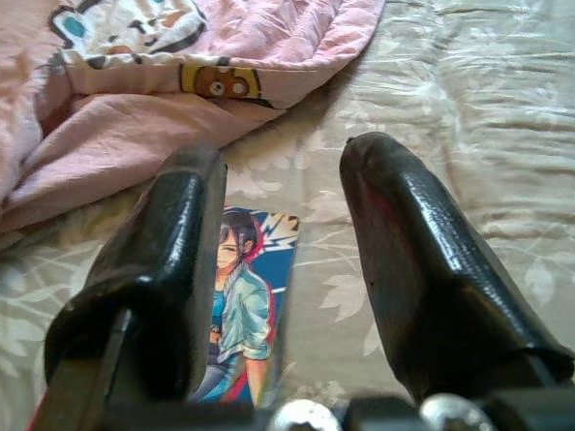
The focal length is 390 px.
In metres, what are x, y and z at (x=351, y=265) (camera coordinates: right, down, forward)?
(0.051, 0.040, 0.313)

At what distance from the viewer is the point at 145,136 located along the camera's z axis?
343 mm

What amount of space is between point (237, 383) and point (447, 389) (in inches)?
8.20

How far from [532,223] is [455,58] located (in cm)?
22.8

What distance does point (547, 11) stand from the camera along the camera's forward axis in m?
0.494

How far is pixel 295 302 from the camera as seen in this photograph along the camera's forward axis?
0.974 ft

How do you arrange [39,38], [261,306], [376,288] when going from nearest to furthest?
[376,288], [261,306], [39,38]

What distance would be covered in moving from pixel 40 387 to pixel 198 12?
436 mm

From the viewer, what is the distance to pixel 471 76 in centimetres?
43.6

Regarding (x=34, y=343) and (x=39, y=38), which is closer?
(x=34, y=343)

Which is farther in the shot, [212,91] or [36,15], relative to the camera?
[36,15]

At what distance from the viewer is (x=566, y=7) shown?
0.496 metres

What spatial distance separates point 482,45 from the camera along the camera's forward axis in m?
0.466

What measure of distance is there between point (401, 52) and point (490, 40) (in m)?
0.114

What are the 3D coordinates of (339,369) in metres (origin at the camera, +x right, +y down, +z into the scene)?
(0.036, 0.107, 0.271)

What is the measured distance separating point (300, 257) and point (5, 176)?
0.241 metres

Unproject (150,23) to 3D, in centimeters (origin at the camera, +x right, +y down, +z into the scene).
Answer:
(-17.1, -23.8, 46.8)

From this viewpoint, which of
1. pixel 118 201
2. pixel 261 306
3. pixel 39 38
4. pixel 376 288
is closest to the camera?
pixel 376 288

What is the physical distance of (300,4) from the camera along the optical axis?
18.96 inches

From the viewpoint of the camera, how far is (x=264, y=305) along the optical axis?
28.8 centimetres

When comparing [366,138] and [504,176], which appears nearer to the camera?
[366,138]

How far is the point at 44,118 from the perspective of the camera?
1.094ft

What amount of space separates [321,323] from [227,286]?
76 millimetres
